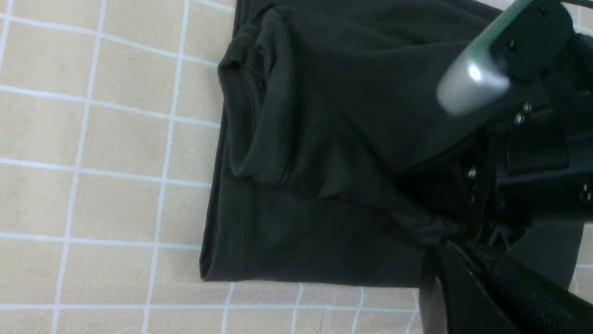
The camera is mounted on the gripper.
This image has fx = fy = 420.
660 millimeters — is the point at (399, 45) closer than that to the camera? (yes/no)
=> yes
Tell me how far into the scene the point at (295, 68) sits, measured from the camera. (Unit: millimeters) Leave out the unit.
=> 284
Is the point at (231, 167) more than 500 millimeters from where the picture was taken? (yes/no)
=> no
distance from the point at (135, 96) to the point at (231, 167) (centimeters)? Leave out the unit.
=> 7
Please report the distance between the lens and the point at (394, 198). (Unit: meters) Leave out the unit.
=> 0.30
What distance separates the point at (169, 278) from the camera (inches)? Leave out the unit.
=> 10
